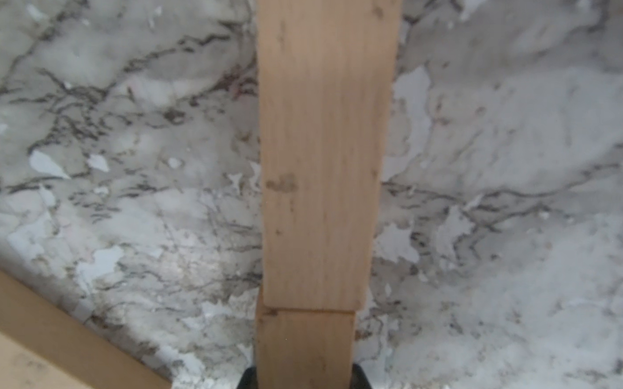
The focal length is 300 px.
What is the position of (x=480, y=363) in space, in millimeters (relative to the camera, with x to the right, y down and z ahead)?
(54, 50, 94)

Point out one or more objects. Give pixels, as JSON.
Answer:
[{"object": "held tan block", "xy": [305, 334]}]

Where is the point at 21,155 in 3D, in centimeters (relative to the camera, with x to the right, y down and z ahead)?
(-7.4, -0.9, 7.2)

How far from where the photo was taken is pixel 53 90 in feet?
0.22

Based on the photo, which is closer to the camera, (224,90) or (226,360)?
(224,90)

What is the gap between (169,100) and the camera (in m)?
0.07

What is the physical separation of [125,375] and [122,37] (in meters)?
0.09

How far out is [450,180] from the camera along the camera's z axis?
0.08 m

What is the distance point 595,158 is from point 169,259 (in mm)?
112

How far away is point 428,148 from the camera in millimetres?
74

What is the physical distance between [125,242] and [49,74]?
4.1 cm

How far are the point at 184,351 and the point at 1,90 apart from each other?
0.264 ft

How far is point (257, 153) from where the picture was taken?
0.07 m

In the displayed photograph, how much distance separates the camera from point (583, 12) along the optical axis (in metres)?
0.07

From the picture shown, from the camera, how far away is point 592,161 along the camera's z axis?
0.08m

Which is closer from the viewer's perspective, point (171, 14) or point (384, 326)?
point (171, 14)

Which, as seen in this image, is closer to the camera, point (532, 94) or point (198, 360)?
point (532, 94)

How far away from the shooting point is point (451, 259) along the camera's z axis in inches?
3.27
